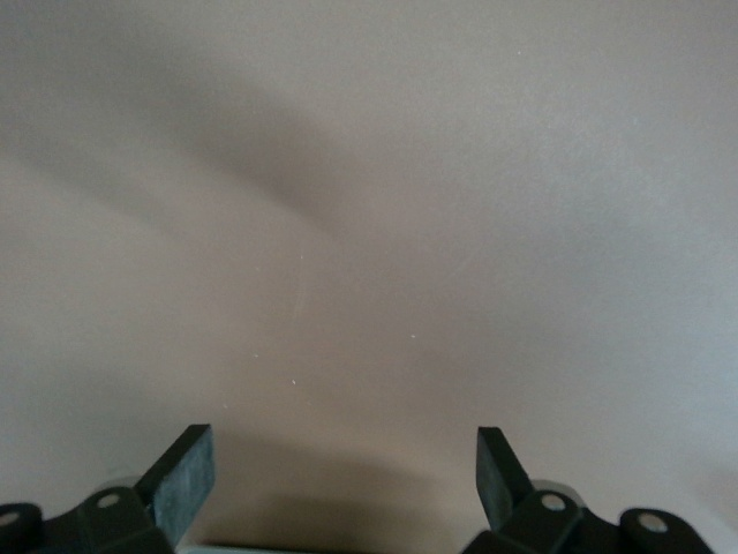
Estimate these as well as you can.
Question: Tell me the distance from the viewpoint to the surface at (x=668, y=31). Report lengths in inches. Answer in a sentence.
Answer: In this image, the depth of the surface at (x=668, y=31) is roughly 8.8 in.

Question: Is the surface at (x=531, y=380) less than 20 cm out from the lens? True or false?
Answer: false

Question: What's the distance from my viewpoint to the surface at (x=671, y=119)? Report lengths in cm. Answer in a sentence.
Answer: The range from the camera to the surface at (x=671, y=119) is 24.6 cm.

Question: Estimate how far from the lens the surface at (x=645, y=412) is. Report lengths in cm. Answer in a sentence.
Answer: The surface at (x=645, y=412) has a depth from the camera of 36.0 cm.

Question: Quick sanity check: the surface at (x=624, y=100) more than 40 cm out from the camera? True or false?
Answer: false

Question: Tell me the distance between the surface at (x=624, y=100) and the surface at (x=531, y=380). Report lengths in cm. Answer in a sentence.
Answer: A straight line from the surface at (x=624, y=100) to the surface at (x=531, y=380) would be 19.9 cm long.

